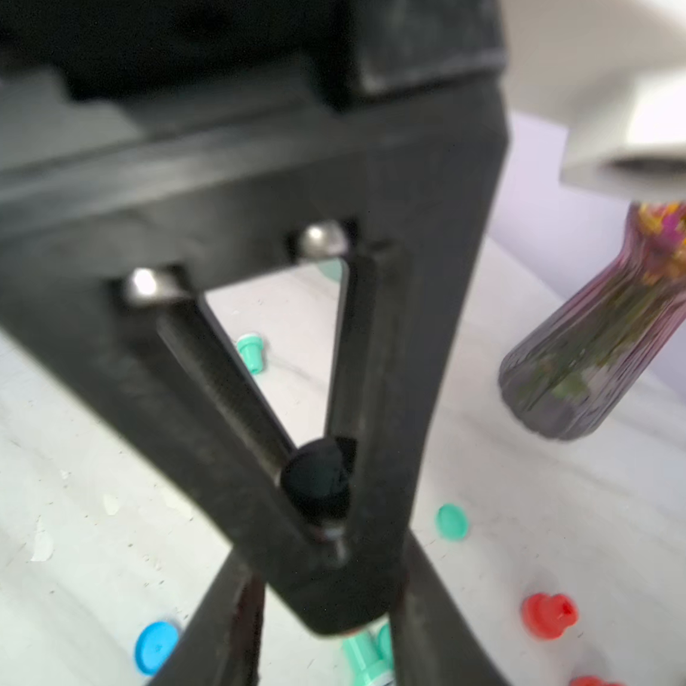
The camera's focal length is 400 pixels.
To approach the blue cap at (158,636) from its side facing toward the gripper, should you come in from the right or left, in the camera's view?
right
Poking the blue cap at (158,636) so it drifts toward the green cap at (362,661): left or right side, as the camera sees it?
left
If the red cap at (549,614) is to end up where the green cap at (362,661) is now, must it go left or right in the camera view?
left
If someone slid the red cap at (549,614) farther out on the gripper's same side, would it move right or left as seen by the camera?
right
